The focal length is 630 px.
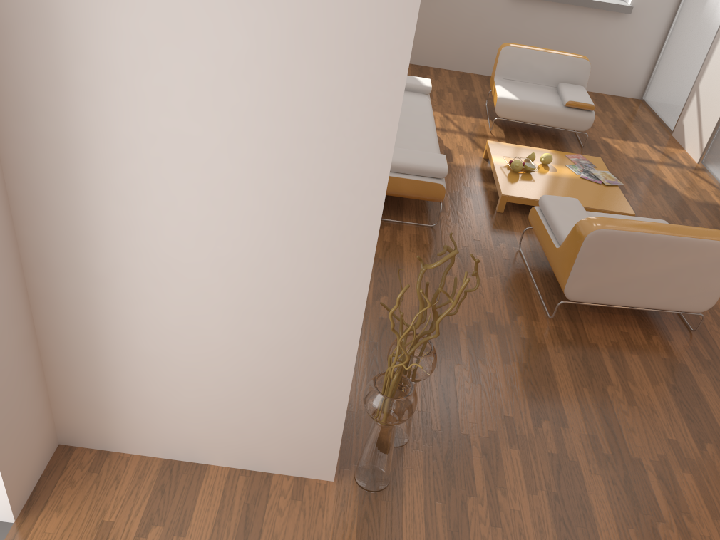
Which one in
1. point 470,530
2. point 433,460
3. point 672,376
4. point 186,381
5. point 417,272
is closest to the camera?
point 186,381

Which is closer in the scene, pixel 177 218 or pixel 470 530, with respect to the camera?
pixel 177 218

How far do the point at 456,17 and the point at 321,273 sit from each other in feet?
19.8

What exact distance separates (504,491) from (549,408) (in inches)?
23.5

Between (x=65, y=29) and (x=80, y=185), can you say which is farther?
(x=80, y=185)

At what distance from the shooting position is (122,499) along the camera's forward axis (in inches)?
94.0

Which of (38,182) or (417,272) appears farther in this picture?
(417,272)

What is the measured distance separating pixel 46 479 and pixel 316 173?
5.38 feet

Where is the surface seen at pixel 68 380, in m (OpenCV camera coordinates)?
(-1.08, 0.41, 2.34)

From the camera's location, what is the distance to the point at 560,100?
5.95 m

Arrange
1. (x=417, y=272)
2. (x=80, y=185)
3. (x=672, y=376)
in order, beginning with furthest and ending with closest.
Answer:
(x=417, y=272) → (x=672, y=376) → (x=80, y=185)

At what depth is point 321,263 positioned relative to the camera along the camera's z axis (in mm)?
1974

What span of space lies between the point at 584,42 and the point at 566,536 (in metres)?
6.23

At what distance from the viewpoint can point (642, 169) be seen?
5.78 meters

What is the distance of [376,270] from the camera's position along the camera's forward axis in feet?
12.7

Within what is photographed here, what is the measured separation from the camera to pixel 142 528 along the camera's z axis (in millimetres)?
2302

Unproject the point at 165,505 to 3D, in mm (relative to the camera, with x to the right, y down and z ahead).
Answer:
(-735, 892, 2391)

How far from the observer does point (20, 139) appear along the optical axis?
1794 mm

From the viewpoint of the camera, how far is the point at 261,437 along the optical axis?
2.45 m

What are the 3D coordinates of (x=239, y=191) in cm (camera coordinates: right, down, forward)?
(-35, -23, 185)

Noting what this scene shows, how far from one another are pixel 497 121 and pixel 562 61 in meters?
0.84

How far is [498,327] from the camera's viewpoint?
3.57 metres

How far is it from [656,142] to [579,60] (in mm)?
1167
